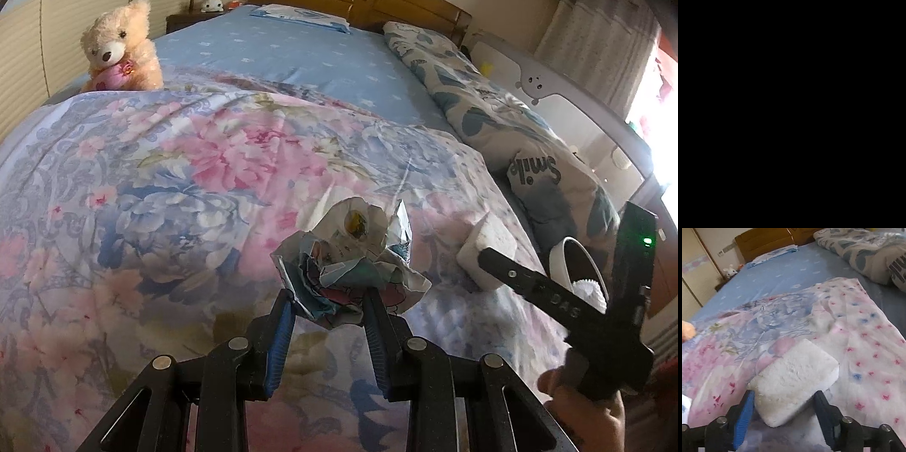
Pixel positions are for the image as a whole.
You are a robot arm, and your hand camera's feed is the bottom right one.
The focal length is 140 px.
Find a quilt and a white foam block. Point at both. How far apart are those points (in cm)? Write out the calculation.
Quilt: at (882, 360), depth ≈ 12.1 cm
White foam block: at (796, 380), depth ≈ 11.9 cm
Offset in the image plane ≈ 9.5 cm
Depth offset = 12.1 − 11.9 = 0.2 cm
Total distance = √(offset in the image plane² + depth offset²) = √(9.5² + 0.2²) = 9.5 cm
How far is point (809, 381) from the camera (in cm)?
11.6
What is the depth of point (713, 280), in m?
1.920
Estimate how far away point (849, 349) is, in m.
0.147
